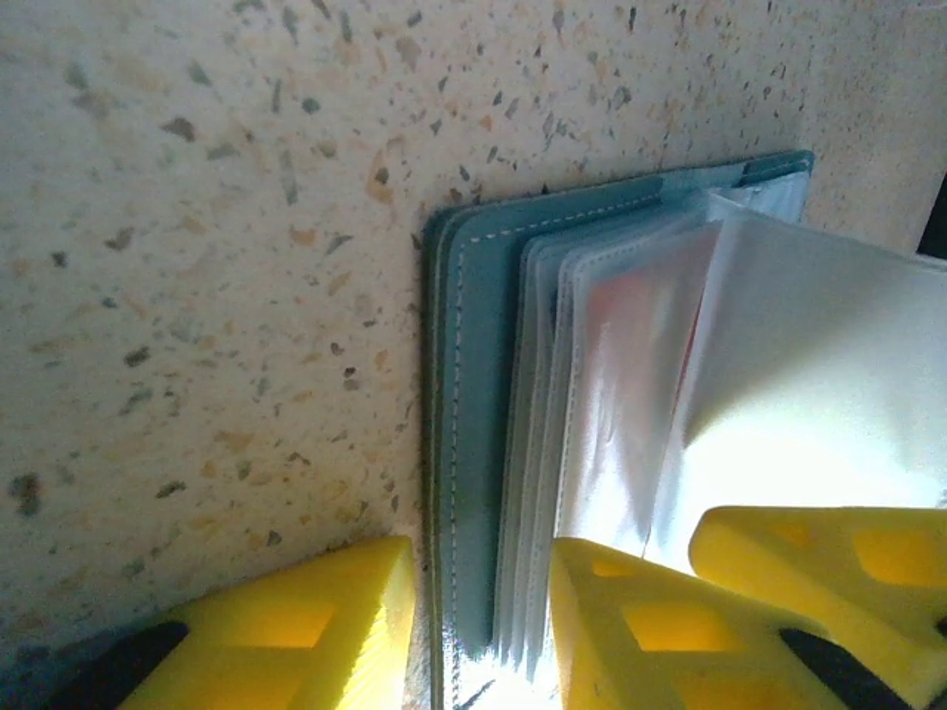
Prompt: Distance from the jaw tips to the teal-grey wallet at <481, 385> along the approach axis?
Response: approx. 0.4in

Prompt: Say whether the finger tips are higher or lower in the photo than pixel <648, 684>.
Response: higher

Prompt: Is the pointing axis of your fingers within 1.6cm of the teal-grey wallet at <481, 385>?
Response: no

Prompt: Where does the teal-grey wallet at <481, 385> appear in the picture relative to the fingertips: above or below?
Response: above

